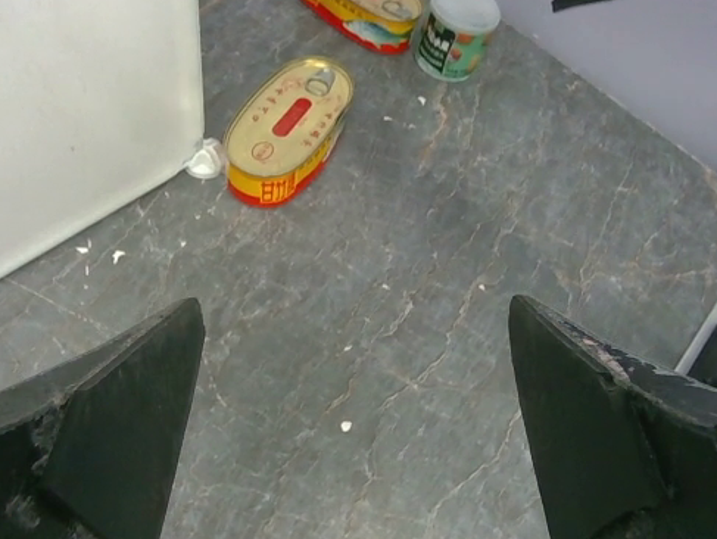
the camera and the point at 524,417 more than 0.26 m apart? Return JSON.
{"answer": false}
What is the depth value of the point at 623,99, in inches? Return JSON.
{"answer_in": 26.1}
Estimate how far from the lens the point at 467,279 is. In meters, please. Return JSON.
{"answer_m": 0.464}
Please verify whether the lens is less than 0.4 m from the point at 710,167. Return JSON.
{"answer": false}
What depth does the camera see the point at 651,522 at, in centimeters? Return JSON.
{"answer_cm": 7.7}
